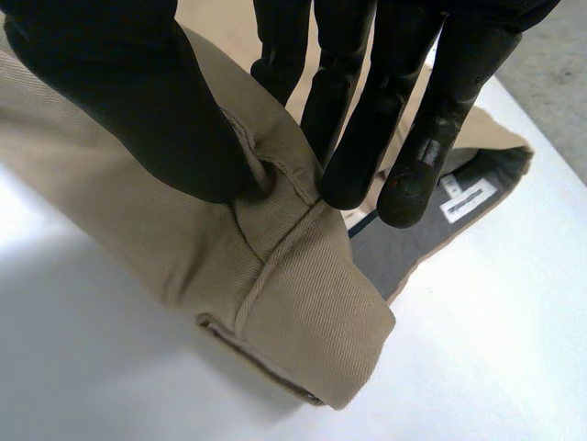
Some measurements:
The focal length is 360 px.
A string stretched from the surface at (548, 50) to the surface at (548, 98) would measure 7.5 centimeters.
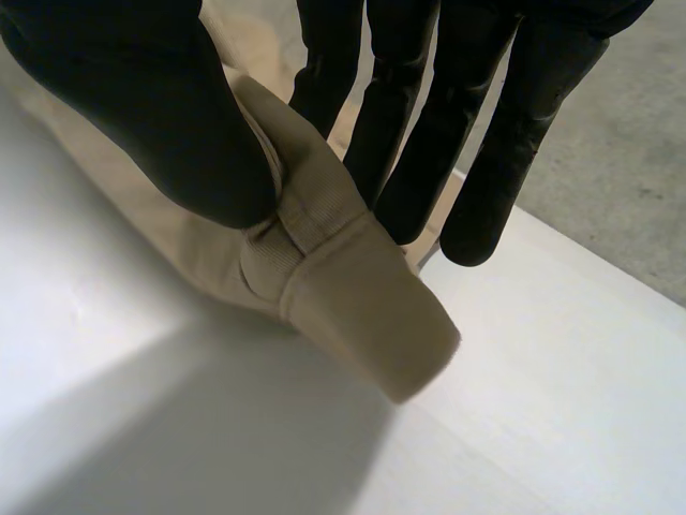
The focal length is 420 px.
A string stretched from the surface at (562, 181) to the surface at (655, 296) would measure 20.1 centimeters.
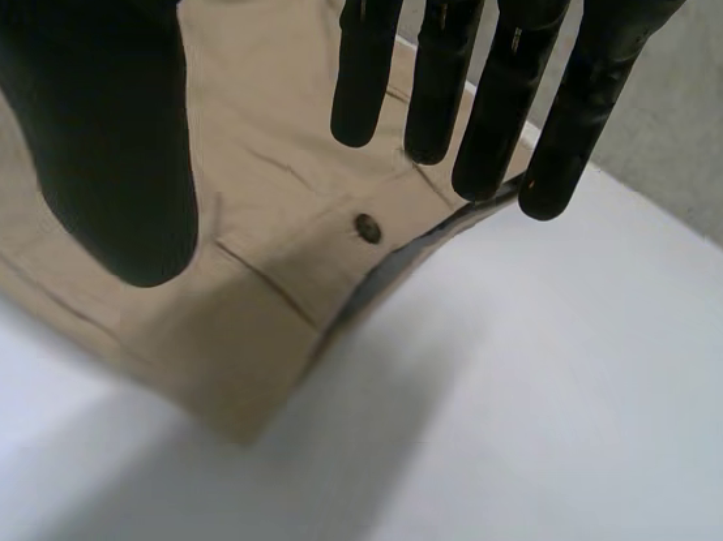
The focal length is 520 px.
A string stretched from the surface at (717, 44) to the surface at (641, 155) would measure 13.9 centimeters.
